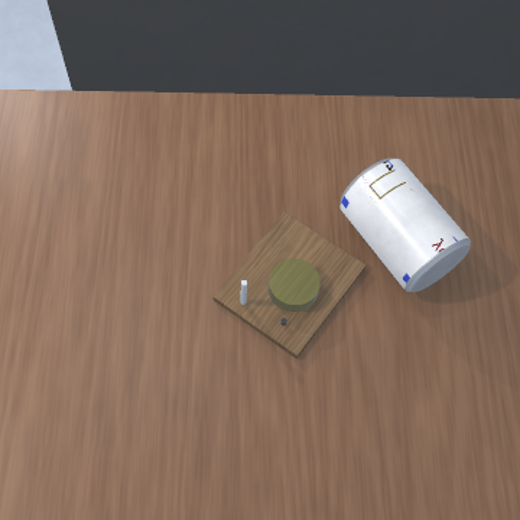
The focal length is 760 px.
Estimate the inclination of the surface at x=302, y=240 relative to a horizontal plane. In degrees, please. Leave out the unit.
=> 0
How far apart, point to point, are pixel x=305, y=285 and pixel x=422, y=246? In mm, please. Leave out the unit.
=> 111
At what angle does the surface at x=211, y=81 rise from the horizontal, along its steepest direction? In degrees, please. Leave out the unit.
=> 90
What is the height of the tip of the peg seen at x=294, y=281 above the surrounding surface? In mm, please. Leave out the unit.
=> 16
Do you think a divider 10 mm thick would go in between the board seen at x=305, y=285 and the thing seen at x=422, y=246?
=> yep
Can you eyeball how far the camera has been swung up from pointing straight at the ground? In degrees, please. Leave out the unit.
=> 26
